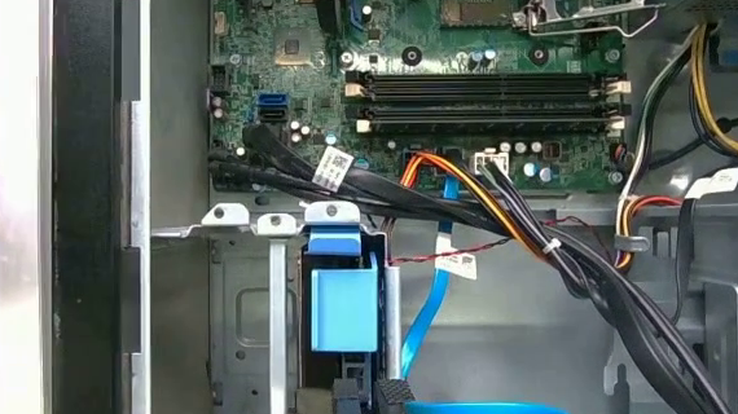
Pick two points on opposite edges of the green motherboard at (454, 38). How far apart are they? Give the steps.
Real size ≈ 24.3 cm
Opposite edges: (214, 33), (622, 42)
Size in the image = sqrt((622 - 214)^2 + (42 - 33)^2) = 408 px
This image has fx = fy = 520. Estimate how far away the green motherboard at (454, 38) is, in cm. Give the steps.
Depth = focal length * real size / size in the image = 520 * 24.3 / 408 = 31.0 cm
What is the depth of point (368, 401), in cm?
16.0
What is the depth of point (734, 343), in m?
0.222
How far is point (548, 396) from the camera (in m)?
0.320
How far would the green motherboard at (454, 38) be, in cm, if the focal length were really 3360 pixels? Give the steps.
Depth = focal length * real size / size in the image = 3360 * 24.3 / 408 = 200.1 cm
